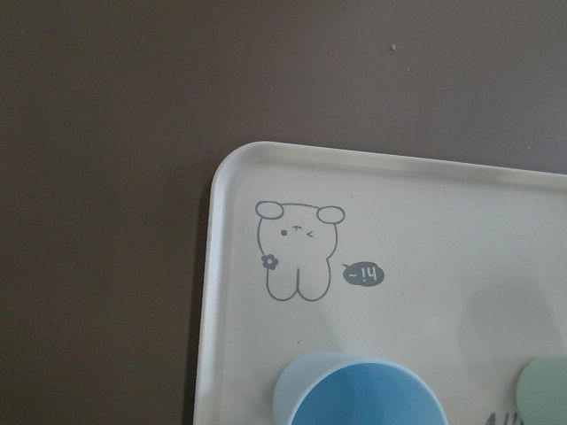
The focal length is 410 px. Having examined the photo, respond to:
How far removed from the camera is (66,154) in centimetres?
24.9

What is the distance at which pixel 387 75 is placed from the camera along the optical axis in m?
0.301

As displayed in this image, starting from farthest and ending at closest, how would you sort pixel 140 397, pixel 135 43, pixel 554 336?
1. pixel 554 336
2. pixel 135 43
3. pixel 140 397

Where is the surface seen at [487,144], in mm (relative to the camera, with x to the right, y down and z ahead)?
(152, -53, 308)

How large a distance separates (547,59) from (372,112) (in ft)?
0.535

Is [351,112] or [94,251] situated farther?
[351,112]

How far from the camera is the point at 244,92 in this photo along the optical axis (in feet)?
0.910

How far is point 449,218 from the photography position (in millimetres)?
291

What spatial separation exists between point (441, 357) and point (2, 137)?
308 mm

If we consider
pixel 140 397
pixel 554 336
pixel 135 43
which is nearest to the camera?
pixel 140 397

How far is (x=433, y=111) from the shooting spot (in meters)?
0.304

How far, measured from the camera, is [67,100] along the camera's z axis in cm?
25.4

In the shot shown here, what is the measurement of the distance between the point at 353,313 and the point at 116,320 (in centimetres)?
14.5

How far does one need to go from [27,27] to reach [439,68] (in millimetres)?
284

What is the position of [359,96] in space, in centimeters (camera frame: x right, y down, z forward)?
(5.4, -8.5, 29.4)

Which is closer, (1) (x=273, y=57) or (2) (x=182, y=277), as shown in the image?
(2) (x=182, y=277)

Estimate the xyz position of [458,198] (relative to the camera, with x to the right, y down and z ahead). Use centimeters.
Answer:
(12.5, -1.2, 29.5)

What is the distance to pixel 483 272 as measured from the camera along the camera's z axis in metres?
0.290

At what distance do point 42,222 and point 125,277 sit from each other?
0.058 metres

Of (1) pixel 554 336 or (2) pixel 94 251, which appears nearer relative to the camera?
(2) pixel 94 251

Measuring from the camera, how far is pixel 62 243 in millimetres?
241

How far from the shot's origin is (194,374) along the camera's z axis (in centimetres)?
24.4

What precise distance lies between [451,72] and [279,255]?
193mm
